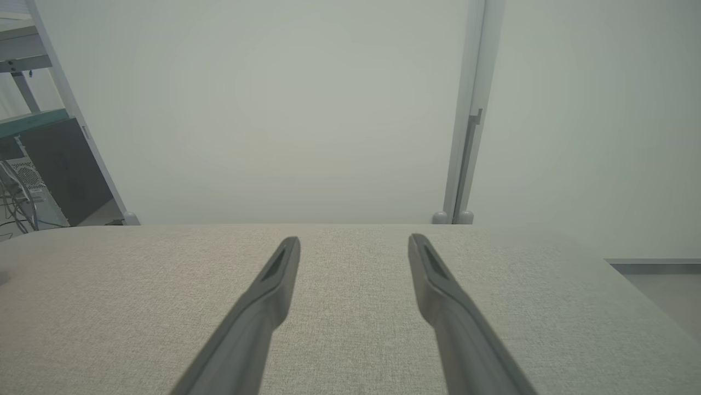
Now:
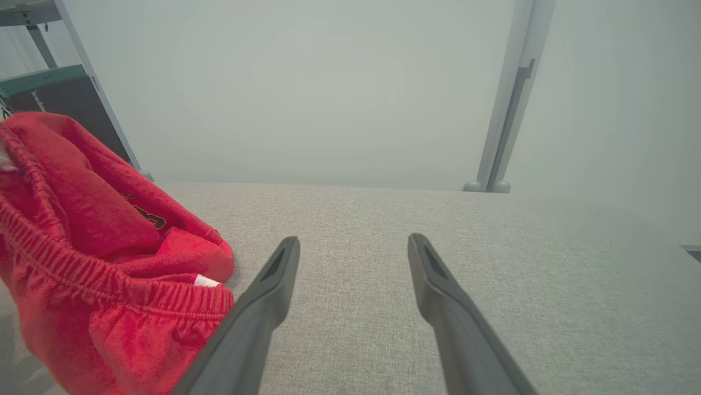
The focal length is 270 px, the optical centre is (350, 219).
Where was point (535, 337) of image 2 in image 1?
hidden
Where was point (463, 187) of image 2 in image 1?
[431, 219]
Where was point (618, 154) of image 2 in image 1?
[561, 184]
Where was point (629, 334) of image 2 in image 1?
[553, 339]
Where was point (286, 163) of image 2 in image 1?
[269, 201]
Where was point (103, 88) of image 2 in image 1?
[93, 136]
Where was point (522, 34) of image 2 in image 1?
[469, 90]
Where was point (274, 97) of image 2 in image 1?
[258, 144]
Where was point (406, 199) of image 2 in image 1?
[377, 234]
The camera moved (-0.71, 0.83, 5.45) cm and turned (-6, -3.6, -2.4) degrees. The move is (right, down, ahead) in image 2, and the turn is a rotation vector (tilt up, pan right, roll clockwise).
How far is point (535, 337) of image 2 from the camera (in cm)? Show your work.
Match in image 1: hidden, so can't triangulate
Depth ≈ 19.4 cm
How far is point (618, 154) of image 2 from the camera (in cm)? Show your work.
Match in image 1: (561, 184)
Lens distortion: too large to triangulate
Depth ≈ 57.1 cm
